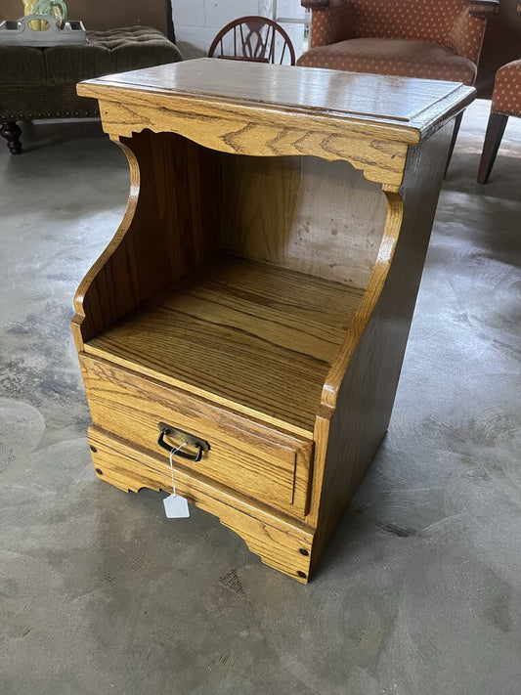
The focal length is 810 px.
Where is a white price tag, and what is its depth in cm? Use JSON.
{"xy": [175, 499], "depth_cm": 117.3}
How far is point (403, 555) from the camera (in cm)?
117.9
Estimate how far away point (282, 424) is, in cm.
99.4
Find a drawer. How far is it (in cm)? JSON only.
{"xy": [209, 422], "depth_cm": 105.7}
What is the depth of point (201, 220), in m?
1.265
